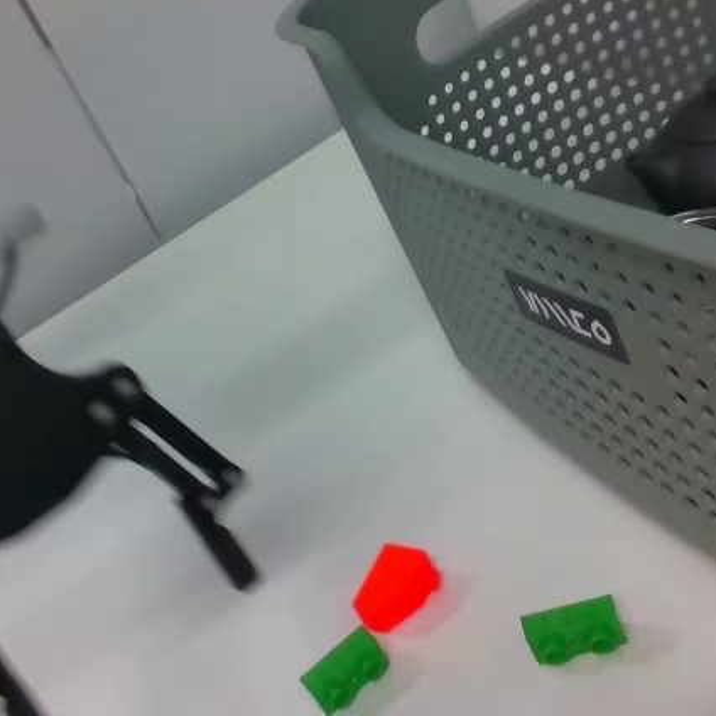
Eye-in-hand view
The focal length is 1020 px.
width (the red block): 2.5 cm
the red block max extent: 3.7 cm
